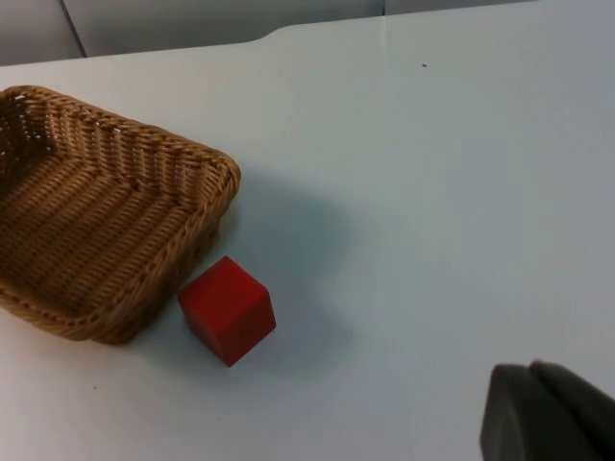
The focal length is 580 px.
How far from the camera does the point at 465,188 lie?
538 millimetres

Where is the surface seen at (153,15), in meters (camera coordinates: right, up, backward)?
(-0.201, 0.304, -0.775)

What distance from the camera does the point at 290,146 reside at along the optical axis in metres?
0.596

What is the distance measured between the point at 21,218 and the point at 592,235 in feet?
1.669

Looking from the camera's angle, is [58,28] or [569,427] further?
[58,28]

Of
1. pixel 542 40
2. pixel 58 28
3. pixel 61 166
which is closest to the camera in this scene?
pixel 61 166

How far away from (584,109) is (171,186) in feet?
1.367

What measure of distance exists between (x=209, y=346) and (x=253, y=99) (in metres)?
0.321

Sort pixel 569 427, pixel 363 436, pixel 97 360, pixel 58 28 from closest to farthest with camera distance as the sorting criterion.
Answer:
1. pixel 569 427
2. pixel 363 436
3. pixel 97 360
4. pixel 58 28

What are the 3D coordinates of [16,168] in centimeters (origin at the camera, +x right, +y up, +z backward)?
(-29.4, 8.0, -60.0)

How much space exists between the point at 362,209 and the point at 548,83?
267 mm

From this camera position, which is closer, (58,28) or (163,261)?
(163,261)

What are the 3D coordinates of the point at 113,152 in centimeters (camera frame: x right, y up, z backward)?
(-18.2, 9.0, -55.7)

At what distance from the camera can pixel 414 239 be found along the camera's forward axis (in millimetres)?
505

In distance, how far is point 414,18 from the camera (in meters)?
0.732

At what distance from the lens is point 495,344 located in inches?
17.07

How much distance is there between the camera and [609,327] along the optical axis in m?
0.434

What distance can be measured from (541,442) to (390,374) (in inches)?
13.49

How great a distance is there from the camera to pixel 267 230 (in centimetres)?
52.5

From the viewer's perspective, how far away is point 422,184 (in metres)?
0.546

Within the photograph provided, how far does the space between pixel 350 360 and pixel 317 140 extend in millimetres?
255

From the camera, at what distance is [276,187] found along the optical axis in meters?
0.559

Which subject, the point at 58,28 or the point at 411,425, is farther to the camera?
the point at 58,28
